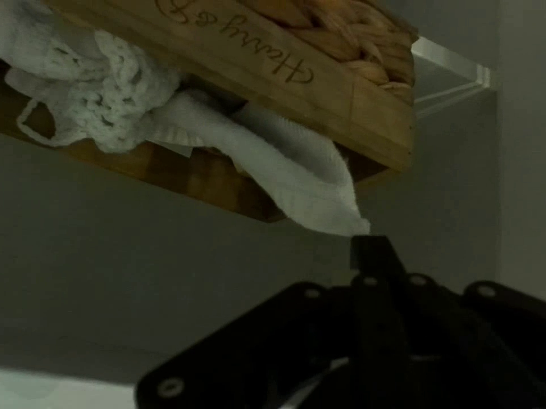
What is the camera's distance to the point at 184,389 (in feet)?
0.28

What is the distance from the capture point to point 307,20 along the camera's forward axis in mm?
244

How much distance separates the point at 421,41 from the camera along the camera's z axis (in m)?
0.33

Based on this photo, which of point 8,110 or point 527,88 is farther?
point 8,110

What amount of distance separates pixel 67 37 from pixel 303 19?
0.13m

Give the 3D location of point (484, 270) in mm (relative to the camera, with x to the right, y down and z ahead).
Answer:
(160, 50, 307)

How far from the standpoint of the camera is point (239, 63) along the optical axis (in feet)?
0.70

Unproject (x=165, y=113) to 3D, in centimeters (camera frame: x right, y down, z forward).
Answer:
(-7.0, -6.0, 27.7)

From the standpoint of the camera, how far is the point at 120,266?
520 mm

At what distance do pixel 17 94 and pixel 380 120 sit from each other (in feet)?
0.88

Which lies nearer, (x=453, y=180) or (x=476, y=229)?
(x=476, y=229)

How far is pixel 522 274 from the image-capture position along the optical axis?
25.8 cm

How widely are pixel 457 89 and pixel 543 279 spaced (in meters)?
0.18

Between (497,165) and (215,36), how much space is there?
242mm

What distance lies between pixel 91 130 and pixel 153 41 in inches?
3.38

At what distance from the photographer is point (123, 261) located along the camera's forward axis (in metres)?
0.52

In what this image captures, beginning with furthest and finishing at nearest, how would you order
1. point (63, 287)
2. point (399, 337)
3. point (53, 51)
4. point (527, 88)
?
point (63, 287)
point (527, 88)
point (53, 51)
point (399, 337)

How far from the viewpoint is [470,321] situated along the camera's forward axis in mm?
96

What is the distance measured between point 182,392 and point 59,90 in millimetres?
234

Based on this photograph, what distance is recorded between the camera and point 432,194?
15.53 inches

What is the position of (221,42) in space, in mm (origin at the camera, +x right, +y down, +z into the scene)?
(-25, -81, 210)

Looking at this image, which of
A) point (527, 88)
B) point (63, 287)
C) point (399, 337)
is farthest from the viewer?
point (63, 287)

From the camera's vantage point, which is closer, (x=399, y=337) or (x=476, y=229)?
(x=399, y=337)
